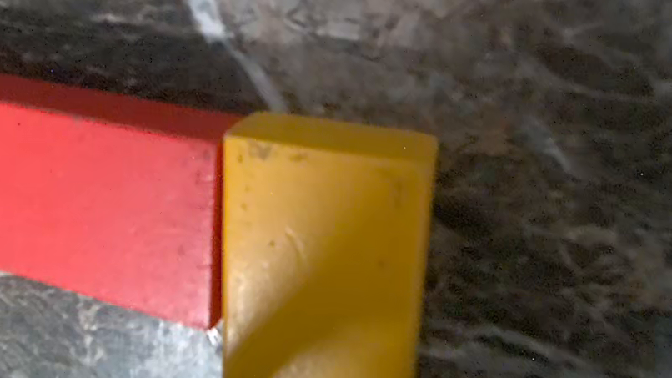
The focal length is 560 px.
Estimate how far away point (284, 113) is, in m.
0.092
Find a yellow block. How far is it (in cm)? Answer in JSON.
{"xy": [328, 188], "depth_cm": 7.5}
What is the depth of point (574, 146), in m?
0.080
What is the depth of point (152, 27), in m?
0.097
